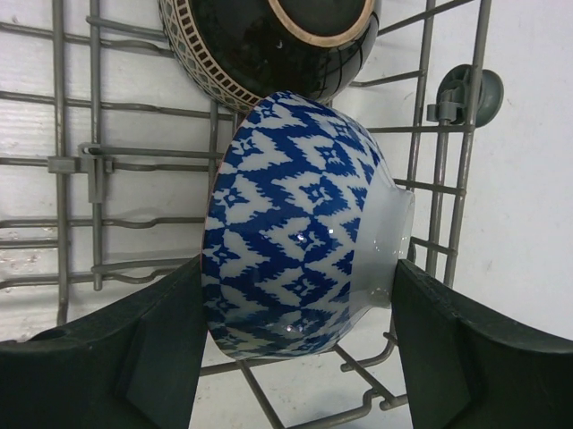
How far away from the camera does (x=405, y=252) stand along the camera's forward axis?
139mm

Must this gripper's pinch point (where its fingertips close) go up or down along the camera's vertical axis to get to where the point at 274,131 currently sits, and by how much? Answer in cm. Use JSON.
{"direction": "up", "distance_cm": 4.5}

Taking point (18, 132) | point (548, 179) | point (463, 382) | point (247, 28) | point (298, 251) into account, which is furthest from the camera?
point (548, 179)

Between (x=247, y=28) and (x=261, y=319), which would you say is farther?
(x=247, y=28)

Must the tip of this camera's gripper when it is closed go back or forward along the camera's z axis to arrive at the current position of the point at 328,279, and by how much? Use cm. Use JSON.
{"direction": "back", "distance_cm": 2.8}

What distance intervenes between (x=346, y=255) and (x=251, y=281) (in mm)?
31

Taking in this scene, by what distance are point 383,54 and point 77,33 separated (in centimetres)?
17.6

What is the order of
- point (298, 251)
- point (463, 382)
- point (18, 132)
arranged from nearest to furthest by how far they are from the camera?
point (463, 382) < point (298, 251) < point (18, 132)

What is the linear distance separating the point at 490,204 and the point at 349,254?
0.249m

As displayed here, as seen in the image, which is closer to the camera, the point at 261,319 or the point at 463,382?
the point at 463,382

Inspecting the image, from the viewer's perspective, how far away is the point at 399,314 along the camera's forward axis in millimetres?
125

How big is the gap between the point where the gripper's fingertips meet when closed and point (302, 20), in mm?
97

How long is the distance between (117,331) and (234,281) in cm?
4.6

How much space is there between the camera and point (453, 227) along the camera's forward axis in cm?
17.9

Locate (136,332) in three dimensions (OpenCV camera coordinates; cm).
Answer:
(-3.0, 2.4, 8.0)

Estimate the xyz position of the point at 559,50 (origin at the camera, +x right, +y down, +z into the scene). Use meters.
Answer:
(0.238, -0.143, 0.321)

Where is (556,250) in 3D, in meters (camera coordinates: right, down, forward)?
(0.268, 0.036, 0.367)

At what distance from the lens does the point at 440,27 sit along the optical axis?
268 millimetres

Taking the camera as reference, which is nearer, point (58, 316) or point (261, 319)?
point (261, 319)

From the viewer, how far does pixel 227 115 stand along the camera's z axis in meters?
0.217

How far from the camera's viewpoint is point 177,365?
4.06 inches

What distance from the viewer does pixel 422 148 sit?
0.279 m

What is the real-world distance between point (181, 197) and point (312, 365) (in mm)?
148

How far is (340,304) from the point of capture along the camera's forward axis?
12.7cm

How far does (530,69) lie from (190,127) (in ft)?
0.934

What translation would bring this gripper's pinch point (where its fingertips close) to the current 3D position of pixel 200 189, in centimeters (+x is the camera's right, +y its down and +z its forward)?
(-5.3, -3.2, 7.0)

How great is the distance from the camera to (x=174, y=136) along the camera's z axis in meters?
0.209
